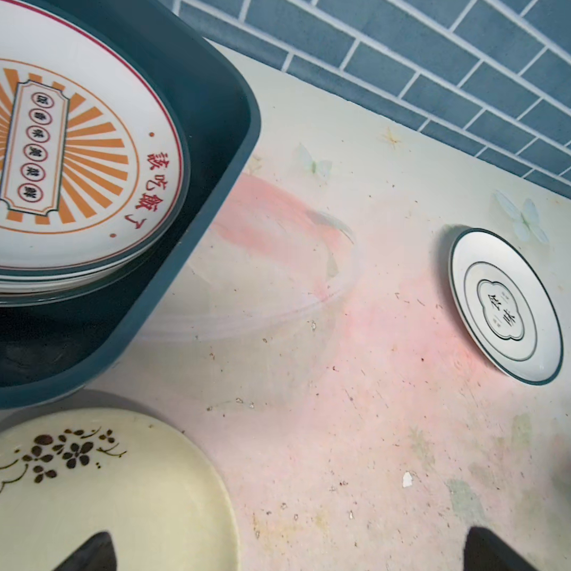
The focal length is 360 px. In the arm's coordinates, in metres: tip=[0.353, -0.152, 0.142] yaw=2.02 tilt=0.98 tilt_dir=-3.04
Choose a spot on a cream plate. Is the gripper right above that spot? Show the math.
Cream plate: at (84, 472)
Where the gripper would land: (178, 530)
Offset right in the image ~ -0.052 m
Offset up in the image ~ 0.027 m
Image right, in the arm's axes = (cos(yaw), sin(yaw)) = (cos(2.02), sin(2.02)) = (-0.434, 0.901)
Image up, in the arm's axes = (-sin(yaw), cos(yaw)) = (-0.901, -0.434)
Move = offset right * image right + offset up * image up = -0.052 * (-0.434, 0.901) + 0.027 * (-0.901, -0.434) = (-0.002, -0.059) m
Goal = tip + move = (0.353, -0.152) + (-0.002, -0.059) = (0.351, -0.211) m
Length of the move = sqrt((-0.002)**2 + (-0.059)**2) = 0.059 m
Lined up (within 0.02 m)? 0.059 >= 0.02, so no
